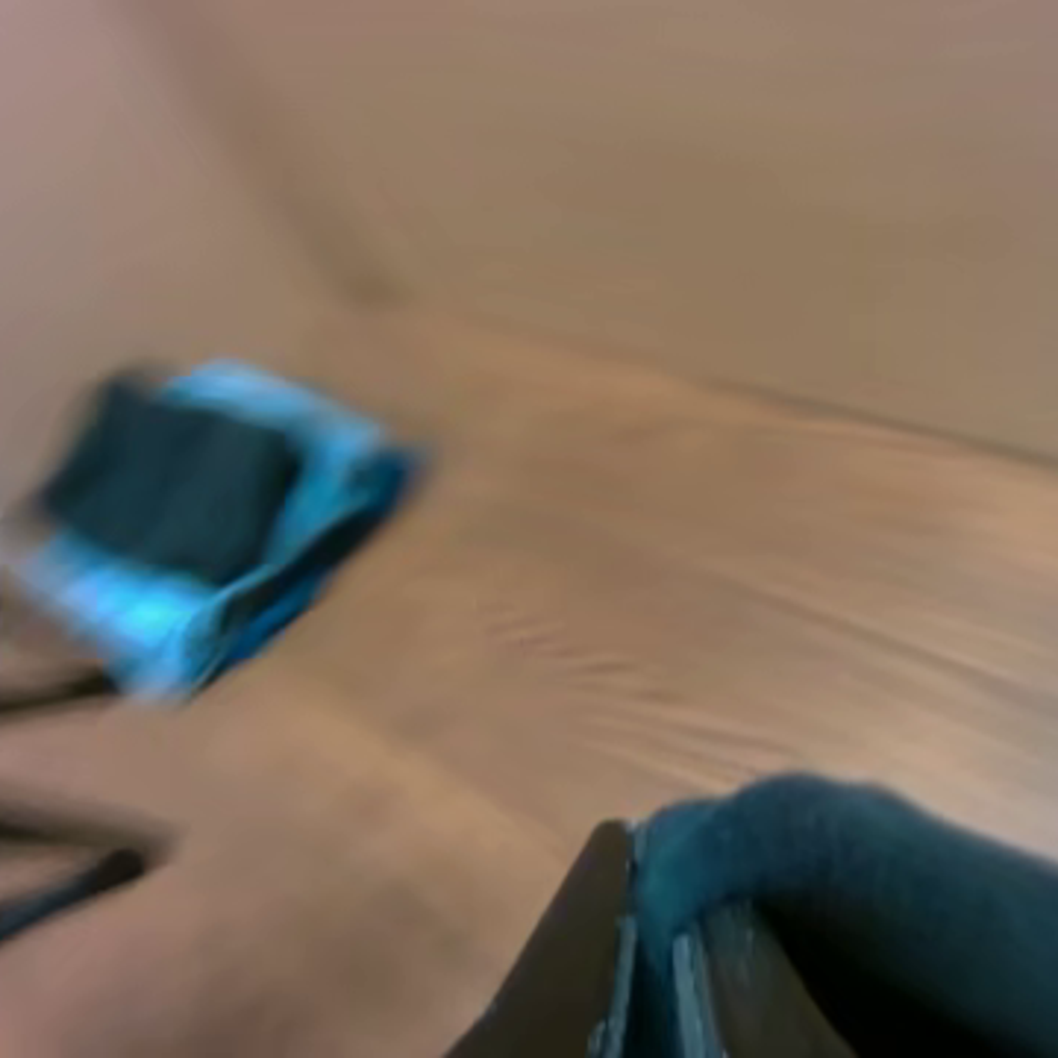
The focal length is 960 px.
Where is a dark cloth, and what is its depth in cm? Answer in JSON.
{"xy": [168, 486], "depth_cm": 77.7}
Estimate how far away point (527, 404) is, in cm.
86.9
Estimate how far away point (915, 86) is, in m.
0.49
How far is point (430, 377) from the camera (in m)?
0.95
